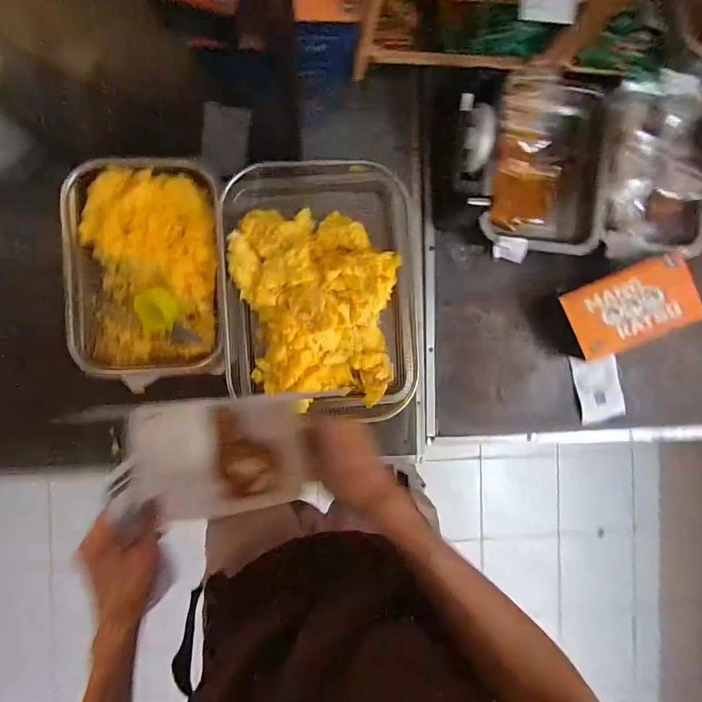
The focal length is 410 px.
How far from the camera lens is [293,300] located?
59.5 cm

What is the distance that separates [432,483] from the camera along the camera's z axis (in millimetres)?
1597

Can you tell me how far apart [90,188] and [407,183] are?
46.7 centimetres

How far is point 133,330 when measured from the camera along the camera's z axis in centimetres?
60.0

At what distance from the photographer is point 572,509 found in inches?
65.23

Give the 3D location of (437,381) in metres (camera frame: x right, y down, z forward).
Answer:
(0.140, 0.048, 0.682)

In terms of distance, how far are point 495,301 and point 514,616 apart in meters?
0.441

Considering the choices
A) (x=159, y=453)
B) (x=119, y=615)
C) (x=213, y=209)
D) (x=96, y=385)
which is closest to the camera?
(x=119, y=615)

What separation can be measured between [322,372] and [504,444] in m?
1.198

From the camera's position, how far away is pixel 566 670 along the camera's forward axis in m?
0.384

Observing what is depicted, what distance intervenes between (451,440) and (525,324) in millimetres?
959

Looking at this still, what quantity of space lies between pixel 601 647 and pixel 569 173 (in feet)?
6.009

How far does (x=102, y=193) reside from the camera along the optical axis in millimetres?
551

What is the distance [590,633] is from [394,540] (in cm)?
176.0

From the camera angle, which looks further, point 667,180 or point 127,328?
point 667,180

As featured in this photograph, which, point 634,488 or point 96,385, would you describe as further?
point 634,488

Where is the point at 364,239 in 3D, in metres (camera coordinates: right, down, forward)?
(0.018, -0.168, 0.610)

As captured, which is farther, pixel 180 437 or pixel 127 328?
pixel 127 328

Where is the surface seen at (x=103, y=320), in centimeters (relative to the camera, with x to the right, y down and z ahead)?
(-36.7, -4.7, 58.9)

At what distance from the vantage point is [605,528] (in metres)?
1.669

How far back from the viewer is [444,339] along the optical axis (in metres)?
0.678

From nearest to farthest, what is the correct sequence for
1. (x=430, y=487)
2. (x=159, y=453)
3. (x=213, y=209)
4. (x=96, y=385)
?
1. (x=159, y=453)
2. (x=213, y=209)
3. (x=96, y=385)
4. (x=430, y=487)

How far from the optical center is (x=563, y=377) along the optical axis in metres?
0.710
